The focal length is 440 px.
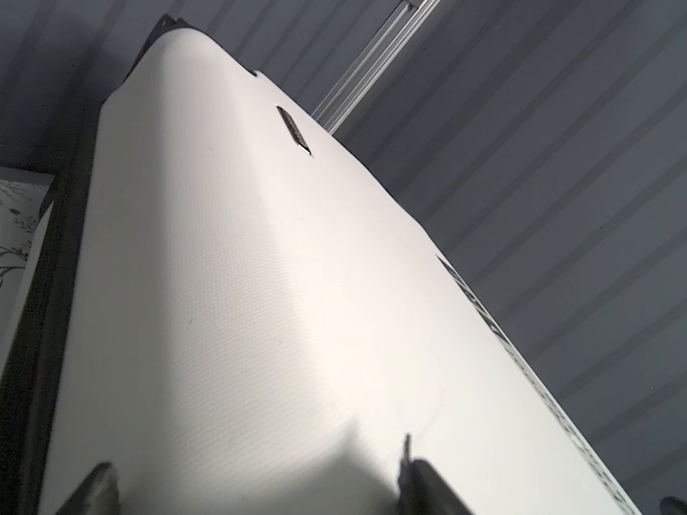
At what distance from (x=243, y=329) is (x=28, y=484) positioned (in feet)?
0.210

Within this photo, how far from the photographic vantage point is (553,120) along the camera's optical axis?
657mm

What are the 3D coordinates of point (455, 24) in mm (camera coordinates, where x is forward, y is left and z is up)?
(698, -162, 332)

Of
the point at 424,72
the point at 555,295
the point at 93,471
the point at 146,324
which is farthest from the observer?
the point at 424,72

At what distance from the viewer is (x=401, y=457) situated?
0.116 m

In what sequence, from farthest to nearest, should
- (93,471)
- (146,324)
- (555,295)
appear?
(555,295)
(146,324)
(93,471)

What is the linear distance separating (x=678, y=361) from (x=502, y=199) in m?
0.265

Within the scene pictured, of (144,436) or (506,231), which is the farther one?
(506,231)

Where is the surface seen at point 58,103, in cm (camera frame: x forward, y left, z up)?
(39.5, 28.9, 14.6)

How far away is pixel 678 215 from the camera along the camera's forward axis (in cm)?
61.4

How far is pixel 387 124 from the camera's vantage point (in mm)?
739

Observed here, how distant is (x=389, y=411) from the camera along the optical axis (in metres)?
0.127

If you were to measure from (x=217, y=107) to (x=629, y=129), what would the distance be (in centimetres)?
61.2

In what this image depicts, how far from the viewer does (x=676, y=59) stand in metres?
0.611

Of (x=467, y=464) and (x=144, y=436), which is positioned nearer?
(x=144, y=436)

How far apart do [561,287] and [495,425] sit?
511 mm

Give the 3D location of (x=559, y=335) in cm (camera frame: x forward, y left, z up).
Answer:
(66.0, -27.8, -9.6)

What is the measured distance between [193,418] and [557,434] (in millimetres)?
232

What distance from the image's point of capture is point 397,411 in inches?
5.25

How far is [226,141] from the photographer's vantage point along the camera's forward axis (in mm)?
162

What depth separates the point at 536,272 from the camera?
66.7cm

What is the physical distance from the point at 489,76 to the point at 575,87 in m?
0.107

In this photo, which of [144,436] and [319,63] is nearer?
[144,436]
